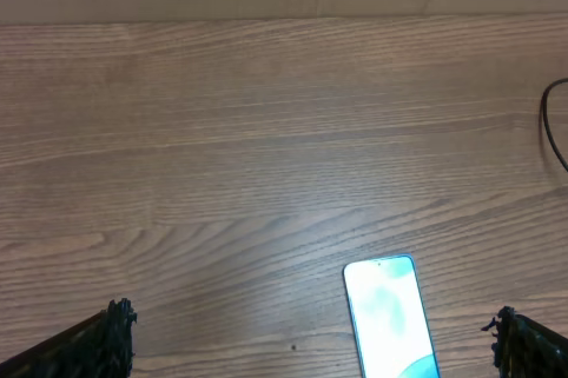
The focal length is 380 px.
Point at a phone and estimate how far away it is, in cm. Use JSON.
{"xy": [391, 330], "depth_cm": 38.2}
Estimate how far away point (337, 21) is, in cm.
49.3
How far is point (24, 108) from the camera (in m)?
0.409
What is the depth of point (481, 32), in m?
0.516
